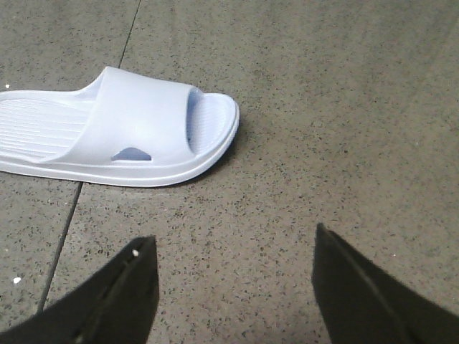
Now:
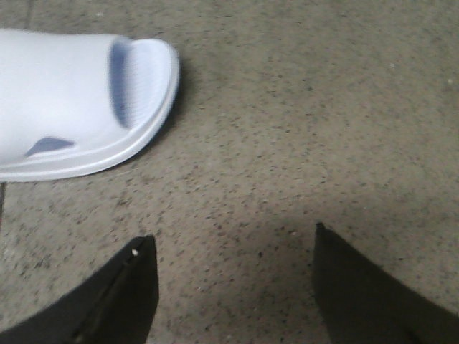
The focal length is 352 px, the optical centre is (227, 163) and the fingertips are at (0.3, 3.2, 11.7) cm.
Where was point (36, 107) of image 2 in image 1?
[129, 122]
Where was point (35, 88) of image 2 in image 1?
[130, 109]
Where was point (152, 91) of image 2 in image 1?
[216, 130]
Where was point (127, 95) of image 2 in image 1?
[196, 131]
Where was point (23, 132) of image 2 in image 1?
[115, 140]
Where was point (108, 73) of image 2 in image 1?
[185, 110]
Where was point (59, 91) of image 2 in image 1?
[147, 115]
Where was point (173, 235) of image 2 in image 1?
[220, 248]
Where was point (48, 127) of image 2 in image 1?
[135, 139]
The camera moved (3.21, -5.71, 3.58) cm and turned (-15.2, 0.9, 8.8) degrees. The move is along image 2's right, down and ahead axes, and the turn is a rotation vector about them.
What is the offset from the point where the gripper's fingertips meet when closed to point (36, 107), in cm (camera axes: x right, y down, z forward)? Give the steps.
Same point in image 1: (129, 122)
Lens distortion: small
Corrected for the turn = (129, 122) rotated by (15.2, -0.9, -8.8) degrees = (104, 39)
Parallax in x = 104 - 36 = 68 px
Pixels from centre = 104 - 227 = -123 px
Depth = (focal length * move right - pixels from centre * move ahead) / parallax = (352 * 3.21 - (-123) * 3.58) / 68 = (1129.92 - (-440.34)) / 68 = 1570.26 / 68 = 23.1 cm
Right of the camera = (x - centre x) * depth / focal length = (36 - 227) * 23.1 / 352 = -12.5 cm
Down from the camera = (y - centre y) * depth / focal length = (107 - 163) * 23.1 / 352 = -3.7 cm
From the fingertips = (right, down, depth) - fingertips = (-12.5, -3.7, 23.1) - (0.3, 3.2, 11.7) = (-12.8, -6.9, 11.4) cm
Between the fingers? no
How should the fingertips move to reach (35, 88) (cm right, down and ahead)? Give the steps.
Same point in image 1: (130, 109)
Lens distortion: small
Corrected for the turn = (130, 109) rotated by (15.2, -0.9, -8.8) degrees = (101, 25)
Parallax in x = 101 - 35 = 66 px
Pixels from centre = 101 - 227 = -126 px
Depth = (focal length * move right - pixels from centre * move ahead) / parallax = (352 * 3.21 - (-126) * 3.58) / 66 = (1129.92 - (-451.08)) / 66 = 1581 / 66 = 24.0 cm
Right of the camera ~ -13.0 cm
Down from the camera ~ -5.0 cm
From the fingertips = (right, down, depth) - fingertips = (-13.0, -5.0, 24.0) - (0.3, 3.2, 11.7) = (-13.3, -8.2, 12.3) cm
Between the fingers? no
